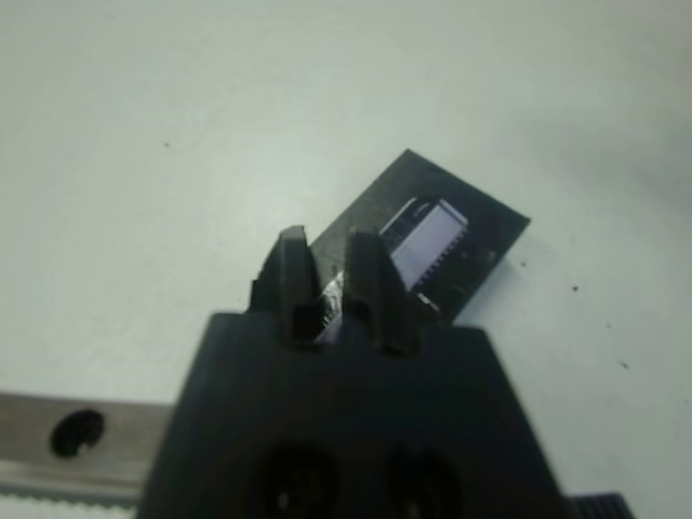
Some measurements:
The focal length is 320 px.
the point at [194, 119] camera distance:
16 cm
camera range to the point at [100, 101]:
17 cm
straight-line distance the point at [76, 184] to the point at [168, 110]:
6 cm
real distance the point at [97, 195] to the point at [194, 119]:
6 cm
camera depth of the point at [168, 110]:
16 cm
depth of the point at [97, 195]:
15 cm
